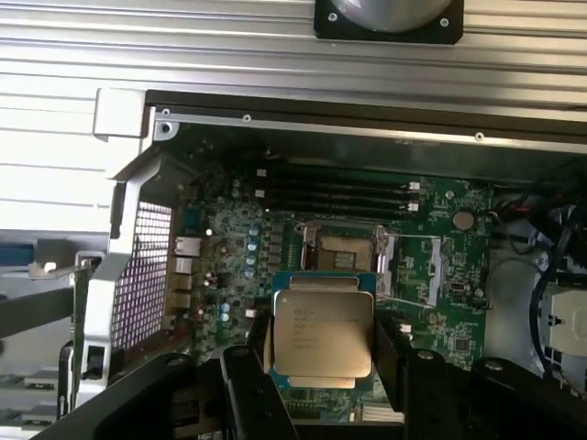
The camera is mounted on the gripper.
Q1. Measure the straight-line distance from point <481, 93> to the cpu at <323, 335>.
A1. Just about 14.3 in.

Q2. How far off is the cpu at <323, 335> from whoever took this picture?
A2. 5.4 in from the camera.

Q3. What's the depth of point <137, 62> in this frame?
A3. About 16.0 in from the camera.

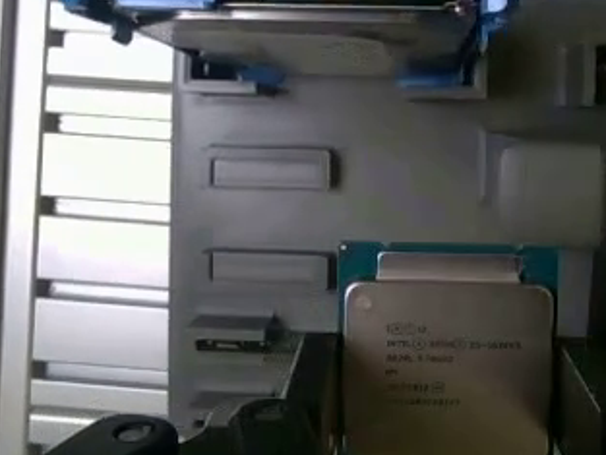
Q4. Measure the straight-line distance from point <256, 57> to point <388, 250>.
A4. Just about 6.0 in.

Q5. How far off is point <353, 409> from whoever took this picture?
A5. 5.7 in from the camera.

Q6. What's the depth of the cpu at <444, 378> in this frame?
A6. About 5.6 in from the camera.

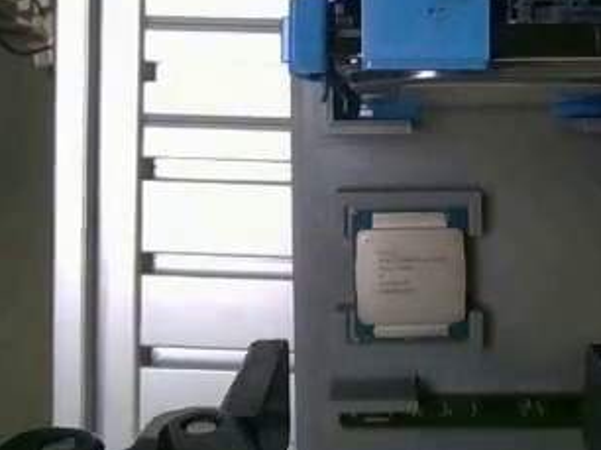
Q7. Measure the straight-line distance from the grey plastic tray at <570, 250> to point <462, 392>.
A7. Just about 2.9 in.

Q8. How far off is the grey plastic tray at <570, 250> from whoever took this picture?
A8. 12.0 in from the camera.

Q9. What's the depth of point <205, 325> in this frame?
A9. About 13.2 in from the camera.

